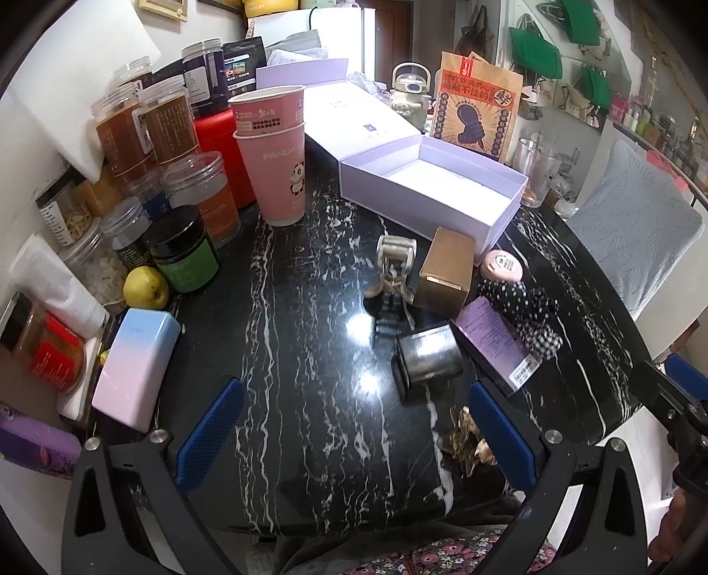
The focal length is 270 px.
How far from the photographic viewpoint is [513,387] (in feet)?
0.618

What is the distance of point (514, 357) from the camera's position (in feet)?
0.675

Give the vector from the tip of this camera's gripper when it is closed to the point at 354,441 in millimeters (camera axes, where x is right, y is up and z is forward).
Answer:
(1, -72, 54)

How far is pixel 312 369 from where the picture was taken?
22.2 centimetres

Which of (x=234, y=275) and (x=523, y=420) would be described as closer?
(x=523, y=420)

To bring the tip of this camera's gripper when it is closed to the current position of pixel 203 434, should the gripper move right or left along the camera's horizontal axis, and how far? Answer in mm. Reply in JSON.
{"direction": "left", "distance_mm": 47}

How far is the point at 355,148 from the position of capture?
363 millimetres

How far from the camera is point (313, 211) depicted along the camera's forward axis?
0.367m

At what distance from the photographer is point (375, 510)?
0.493 ft

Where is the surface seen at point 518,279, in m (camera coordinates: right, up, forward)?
(0.184, 0.022, 0.262)

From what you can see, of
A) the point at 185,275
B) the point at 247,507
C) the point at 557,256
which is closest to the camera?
the point at 247,507

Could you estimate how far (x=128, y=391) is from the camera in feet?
0.549

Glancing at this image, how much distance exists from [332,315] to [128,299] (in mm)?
226

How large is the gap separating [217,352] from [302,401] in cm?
9.7

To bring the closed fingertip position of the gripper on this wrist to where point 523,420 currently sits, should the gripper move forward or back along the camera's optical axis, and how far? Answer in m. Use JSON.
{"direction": "back", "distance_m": 0.059}

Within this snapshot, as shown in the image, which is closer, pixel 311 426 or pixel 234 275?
pixel 311 426

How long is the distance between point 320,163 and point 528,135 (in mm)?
2171

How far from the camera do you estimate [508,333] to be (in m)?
0.221

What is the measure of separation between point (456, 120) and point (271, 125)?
35.6 centimetres

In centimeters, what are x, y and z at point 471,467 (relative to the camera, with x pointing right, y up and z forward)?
(8.6, -12.2, 15.7)

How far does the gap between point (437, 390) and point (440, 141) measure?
1.441 feet

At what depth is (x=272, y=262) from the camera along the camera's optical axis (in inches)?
11.94

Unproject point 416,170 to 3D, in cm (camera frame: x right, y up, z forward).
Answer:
(11.6, 23.6, 44.7)

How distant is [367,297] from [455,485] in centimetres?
18.6

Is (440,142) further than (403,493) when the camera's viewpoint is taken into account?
Yes

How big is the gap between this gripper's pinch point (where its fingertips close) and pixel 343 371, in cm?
9.5

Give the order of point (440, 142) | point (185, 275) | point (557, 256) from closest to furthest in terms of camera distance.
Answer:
point (185, 275), point (557, 256), point (440, 142)
